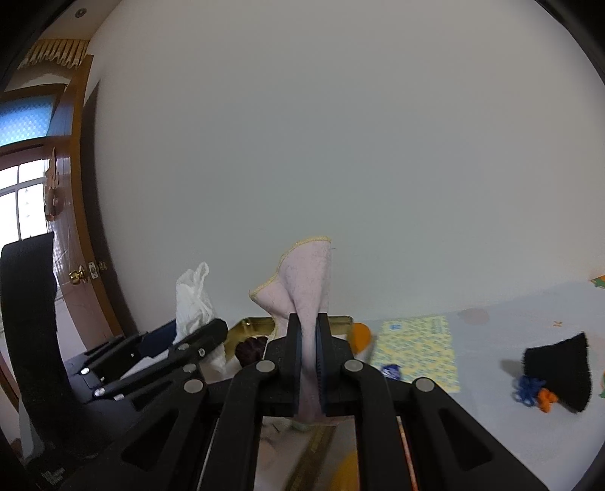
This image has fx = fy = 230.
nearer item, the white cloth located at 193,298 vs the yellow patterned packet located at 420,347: white cloth
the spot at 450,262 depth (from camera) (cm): 31
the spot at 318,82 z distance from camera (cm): 29
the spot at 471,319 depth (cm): 29
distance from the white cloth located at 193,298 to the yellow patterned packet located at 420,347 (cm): 22
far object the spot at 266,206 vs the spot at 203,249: spot at 203,249
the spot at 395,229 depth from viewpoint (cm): 33
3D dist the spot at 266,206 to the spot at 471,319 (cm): 39
